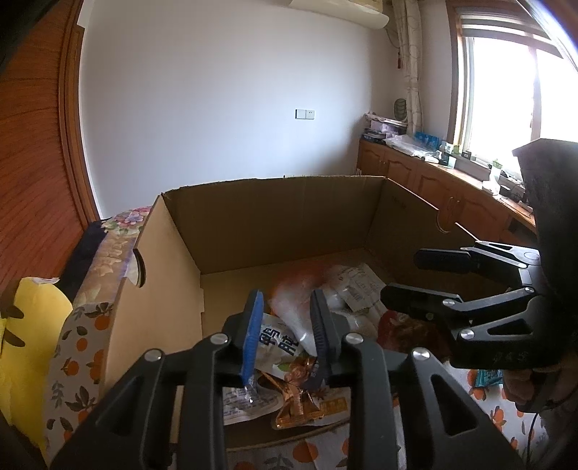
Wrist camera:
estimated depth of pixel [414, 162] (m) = 1.37
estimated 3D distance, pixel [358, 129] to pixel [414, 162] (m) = 0.74
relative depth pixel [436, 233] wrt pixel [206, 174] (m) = -1.51
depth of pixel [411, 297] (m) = 0.12
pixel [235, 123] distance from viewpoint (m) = 1.57
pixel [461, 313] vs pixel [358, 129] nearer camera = pixel [461, 313]
